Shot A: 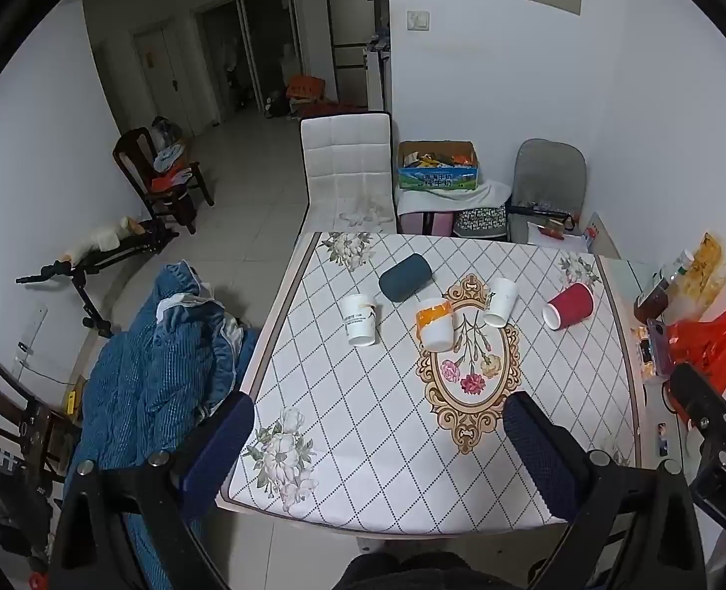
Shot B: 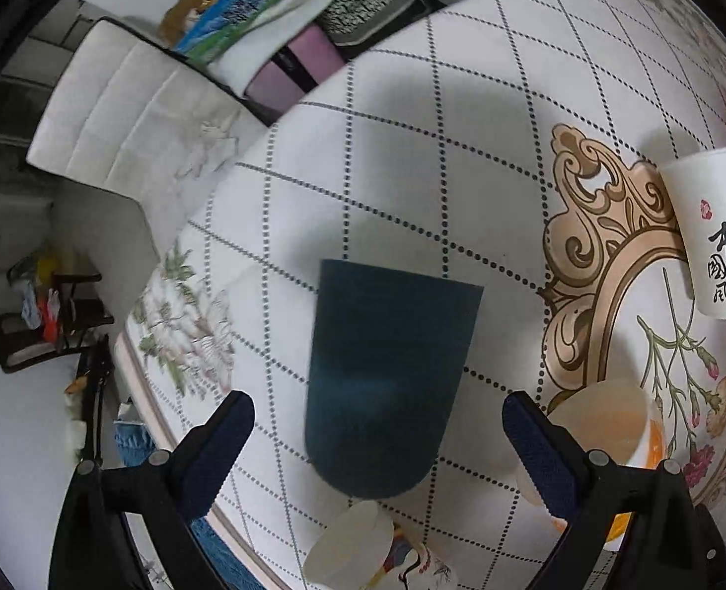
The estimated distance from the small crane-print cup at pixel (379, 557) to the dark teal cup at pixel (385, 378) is 0.12m.
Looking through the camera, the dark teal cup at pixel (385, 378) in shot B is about 0.11m away.
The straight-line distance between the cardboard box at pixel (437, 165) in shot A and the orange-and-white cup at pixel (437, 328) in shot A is 0.92m.
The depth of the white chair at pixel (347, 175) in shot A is 1.31m.
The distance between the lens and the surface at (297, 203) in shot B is 0.19m.
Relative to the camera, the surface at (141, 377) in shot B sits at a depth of 0.26m.
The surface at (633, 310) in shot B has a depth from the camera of 0.12m.
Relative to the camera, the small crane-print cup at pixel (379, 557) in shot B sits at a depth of 0.12m.
